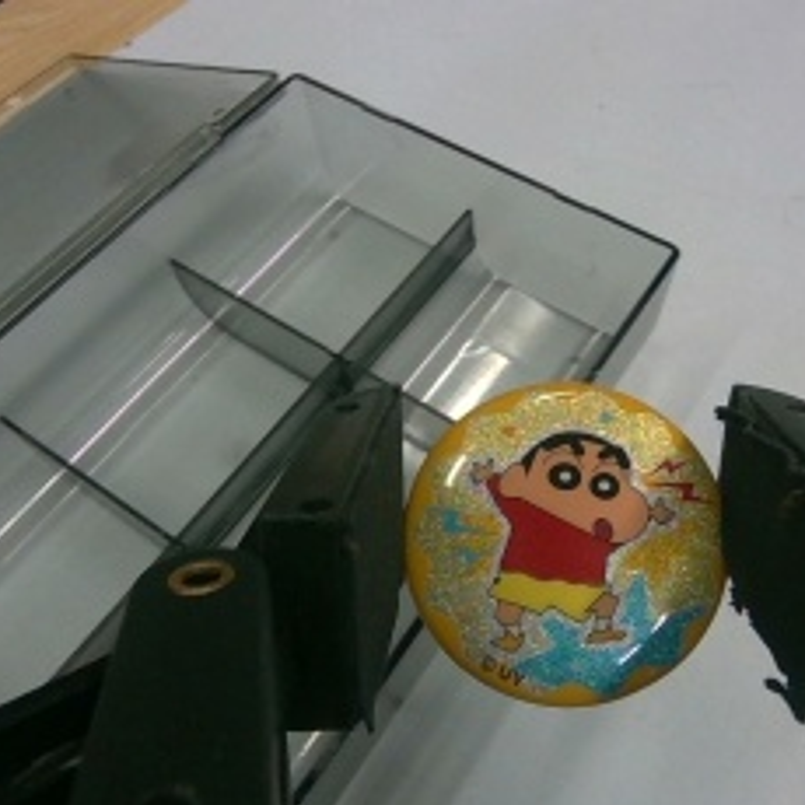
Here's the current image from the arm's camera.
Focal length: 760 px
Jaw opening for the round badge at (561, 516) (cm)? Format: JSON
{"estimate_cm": 3.7}
